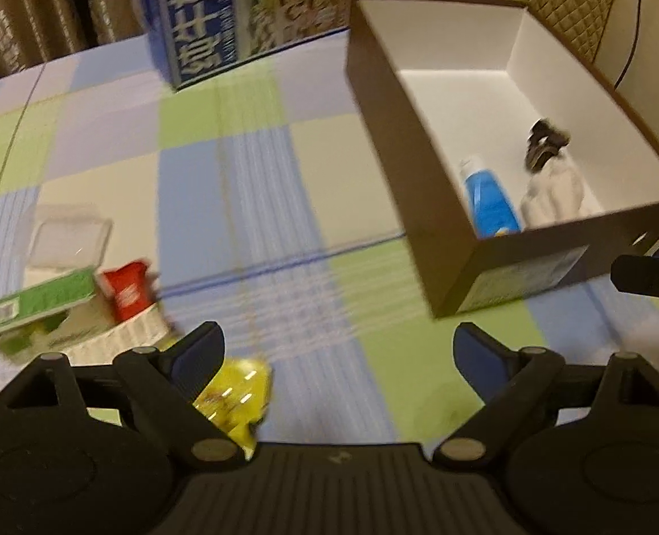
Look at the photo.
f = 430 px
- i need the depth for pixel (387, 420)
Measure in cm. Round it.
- 30 cm
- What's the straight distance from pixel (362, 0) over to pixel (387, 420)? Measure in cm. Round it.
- 43 cm
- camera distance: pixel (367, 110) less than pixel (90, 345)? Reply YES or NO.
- NO
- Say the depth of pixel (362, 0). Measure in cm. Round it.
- 41 cm
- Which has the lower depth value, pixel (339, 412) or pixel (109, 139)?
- pixel (339, 412)
